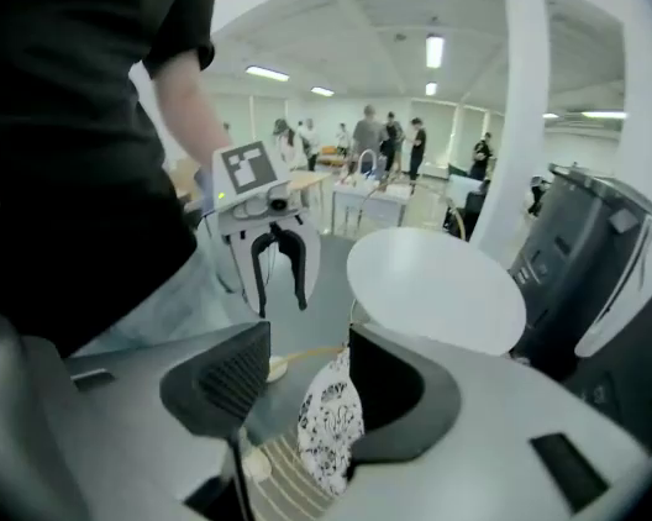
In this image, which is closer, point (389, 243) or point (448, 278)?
point (448, 278)

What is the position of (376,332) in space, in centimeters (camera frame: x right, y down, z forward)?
(2.7, 3.8, 9.7)

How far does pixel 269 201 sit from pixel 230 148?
0.075 metres

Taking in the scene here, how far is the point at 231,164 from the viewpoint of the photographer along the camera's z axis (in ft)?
0.538

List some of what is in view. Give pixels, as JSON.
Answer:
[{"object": "table", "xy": [438, 280]}]

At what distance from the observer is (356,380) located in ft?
0.339

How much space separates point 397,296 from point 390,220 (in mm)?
1486

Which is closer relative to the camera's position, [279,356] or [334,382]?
[334,382]

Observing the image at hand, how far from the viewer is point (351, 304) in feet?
4.091

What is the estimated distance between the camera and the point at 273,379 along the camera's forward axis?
82.8 centimetres

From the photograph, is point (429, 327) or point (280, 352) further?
point (280, 352)

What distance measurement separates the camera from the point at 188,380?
0.049 metres

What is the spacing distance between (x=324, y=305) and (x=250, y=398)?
3.802 feet

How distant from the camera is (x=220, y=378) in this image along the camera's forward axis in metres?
0.066

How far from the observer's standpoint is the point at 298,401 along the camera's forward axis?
0.765 m

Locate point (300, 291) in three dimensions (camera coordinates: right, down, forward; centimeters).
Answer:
(-2.7, 3.5, 20.4)

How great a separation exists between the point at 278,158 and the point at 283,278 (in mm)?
1270

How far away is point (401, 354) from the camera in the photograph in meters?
0.073
